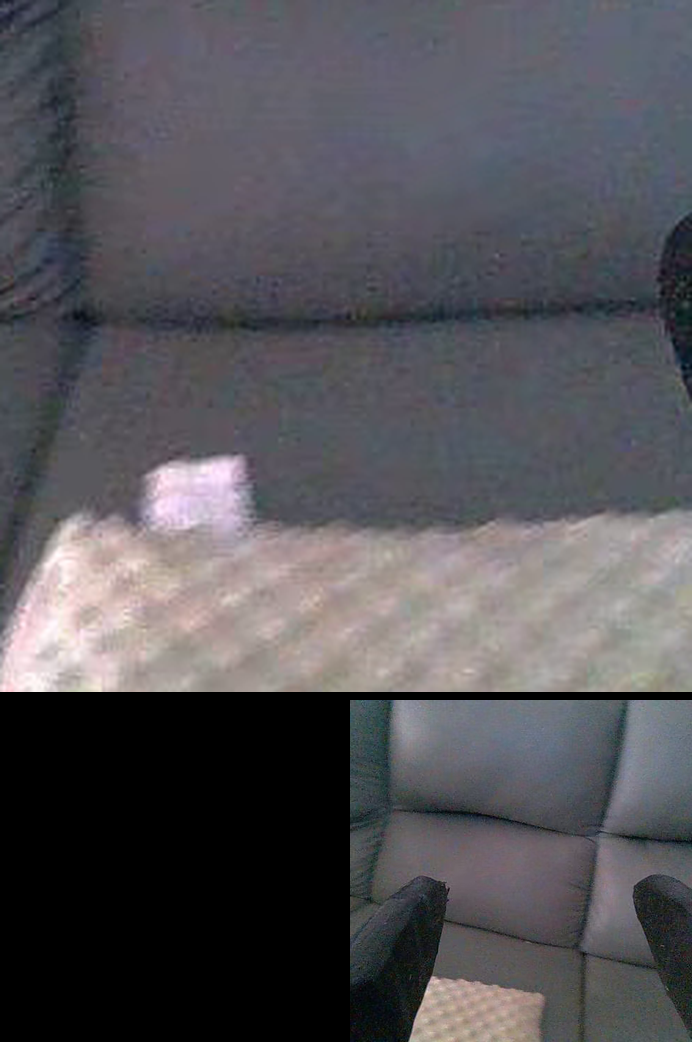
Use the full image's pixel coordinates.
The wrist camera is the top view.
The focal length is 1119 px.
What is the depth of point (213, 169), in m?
0.69
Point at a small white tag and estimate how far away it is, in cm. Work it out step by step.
Location: (194, 494)
Edges: (142, 494), (252, 494)
Span in pixels = 252 - 142 = 110 px
Real span: about 5.8 cm
Distance from the camera = focal length * real span / span in pixels = 1119 * 5.8 / 110 = 59.0 cm
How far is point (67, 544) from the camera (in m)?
0.51
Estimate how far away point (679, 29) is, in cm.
64.8
